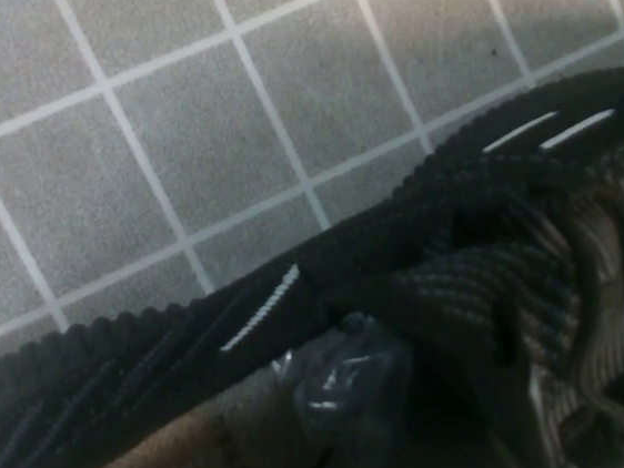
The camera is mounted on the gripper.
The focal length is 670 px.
How far away from the viewer does point (399,123) sit, in inches?
=> ~7.9 in
Tell me the distance from the viewpoint to point (439,87). (Unit: inches)
=> ~8.0 in
Estimate the distance that separates point (205,47) and point (399,123). (Unit: inches)
=> ~2.4 in
How far back from the lens is point (205,47), in inches?
=> ~7.3 in
